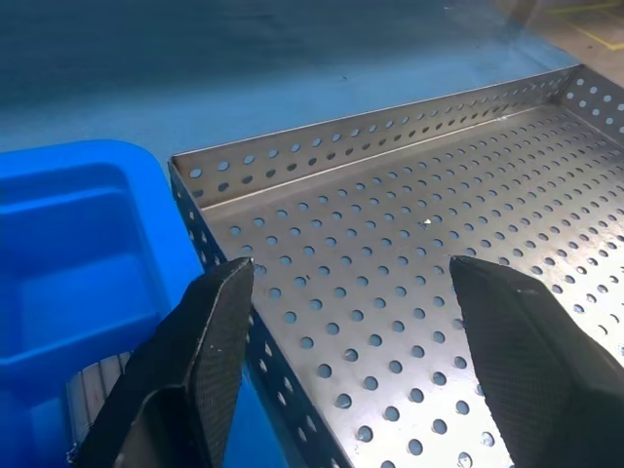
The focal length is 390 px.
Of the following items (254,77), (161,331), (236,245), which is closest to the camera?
(161,331)

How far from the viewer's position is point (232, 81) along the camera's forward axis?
0.29 metres

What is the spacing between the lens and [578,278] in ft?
0.75

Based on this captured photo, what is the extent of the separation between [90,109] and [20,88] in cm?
4.8

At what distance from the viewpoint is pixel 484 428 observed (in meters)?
0.16

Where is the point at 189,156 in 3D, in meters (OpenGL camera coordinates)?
(-0.060, 0.038, -0.183)

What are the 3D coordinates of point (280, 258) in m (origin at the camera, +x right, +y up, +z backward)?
(-0.017, -0.012, -0.196)

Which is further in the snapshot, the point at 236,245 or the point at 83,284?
the point at 236,245

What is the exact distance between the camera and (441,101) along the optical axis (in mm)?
271

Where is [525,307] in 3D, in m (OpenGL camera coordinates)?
(0.040, -0.014, -0.071)

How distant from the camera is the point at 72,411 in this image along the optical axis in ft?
0.36

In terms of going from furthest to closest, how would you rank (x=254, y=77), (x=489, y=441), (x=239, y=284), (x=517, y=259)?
(x=254, y=77) > (x=517, y=259) > (x=489, y=441) > (x=239, y=284)

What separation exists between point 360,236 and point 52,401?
156 millimetres

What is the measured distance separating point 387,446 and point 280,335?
61 millimetres

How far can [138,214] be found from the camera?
0.425 feet

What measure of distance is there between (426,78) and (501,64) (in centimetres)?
12.6

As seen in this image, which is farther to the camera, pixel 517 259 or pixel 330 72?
pixel 330 72

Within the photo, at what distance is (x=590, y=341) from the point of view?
64mm

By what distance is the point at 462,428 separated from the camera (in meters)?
0.16

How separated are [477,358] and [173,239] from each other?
0.10 metres

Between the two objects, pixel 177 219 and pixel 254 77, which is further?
pixel 254 77

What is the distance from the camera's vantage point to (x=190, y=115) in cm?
25.7

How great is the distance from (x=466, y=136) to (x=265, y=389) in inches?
10.22
